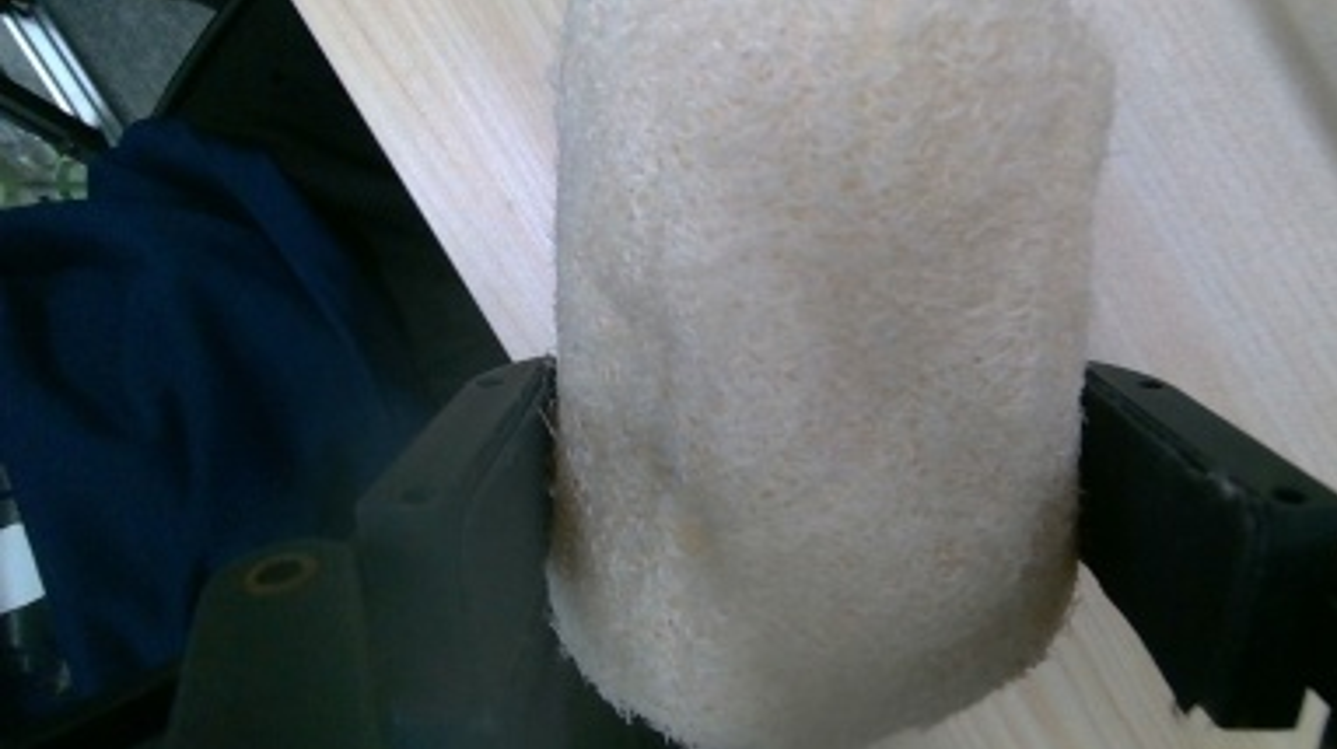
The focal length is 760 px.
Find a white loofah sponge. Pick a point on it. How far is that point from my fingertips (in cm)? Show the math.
Where the fingertips would meet: pixel (801, 404), depth ≈ 11.2 cm
White loofah sponge: pixel (838, 99), depth ≈ 6.3 cm
Ahead = object depth − fingertip depth = 6.3 − 11.2 = -4.9 cm
Right of the fingertips ≈ -0.1 cm
Down from the fingertips ≈ -2.8 cm
Distance = √(ahead² + right² + down²) = √((-4.9)² + (-0.1)² + (-2.8)²) = 5.6 cm
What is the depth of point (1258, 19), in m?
0.133
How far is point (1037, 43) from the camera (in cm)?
6.5
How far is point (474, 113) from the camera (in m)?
0.186
